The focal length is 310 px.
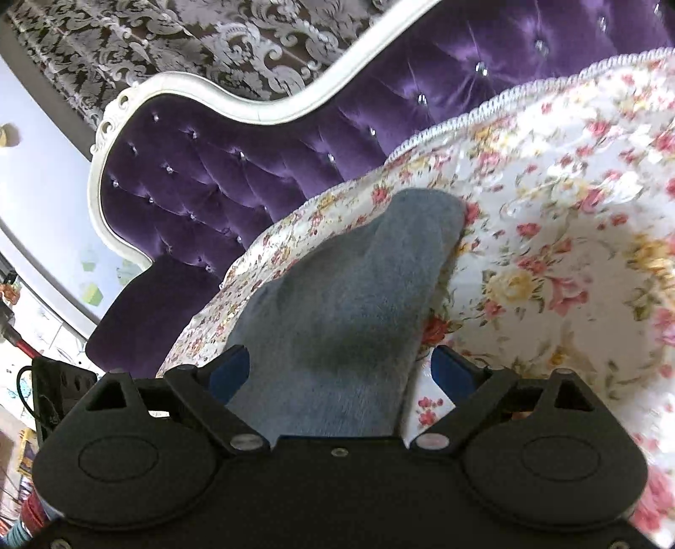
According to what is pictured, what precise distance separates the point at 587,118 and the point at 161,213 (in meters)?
0.754

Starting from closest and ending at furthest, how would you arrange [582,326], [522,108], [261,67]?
1. [582,326]
2. [522,108]
3. [261,67]

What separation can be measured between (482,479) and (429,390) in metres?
0.106

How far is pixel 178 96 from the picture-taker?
1.669 ft

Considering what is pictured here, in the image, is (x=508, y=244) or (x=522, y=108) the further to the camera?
(x=522, y=108)

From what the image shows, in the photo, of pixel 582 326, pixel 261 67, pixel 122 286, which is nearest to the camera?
pixel 582 326

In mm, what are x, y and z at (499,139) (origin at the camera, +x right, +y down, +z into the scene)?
(140, -123, 236)

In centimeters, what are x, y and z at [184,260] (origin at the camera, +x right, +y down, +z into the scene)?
(-36.2, -4.0, 66.3)

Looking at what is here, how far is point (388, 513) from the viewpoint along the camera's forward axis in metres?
0.040

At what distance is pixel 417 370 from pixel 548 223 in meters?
0.115

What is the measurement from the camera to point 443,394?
0.139 meters

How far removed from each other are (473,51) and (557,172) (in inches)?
8.35

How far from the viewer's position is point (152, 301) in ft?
2.003

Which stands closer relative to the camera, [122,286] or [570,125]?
[570,125]

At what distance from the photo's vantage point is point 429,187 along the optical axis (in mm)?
281

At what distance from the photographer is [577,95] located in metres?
0.185

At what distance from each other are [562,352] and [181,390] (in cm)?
14.4

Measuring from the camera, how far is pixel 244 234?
25.46 inches

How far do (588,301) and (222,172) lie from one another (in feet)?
2.030

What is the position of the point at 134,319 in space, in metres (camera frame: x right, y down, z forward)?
(-0.454, 0.090, 0.583)

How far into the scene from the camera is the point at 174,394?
0.074 meters

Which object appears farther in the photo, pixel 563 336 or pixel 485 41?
pixel 485 41

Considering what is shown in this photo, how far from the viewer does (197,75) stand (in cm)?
49.0
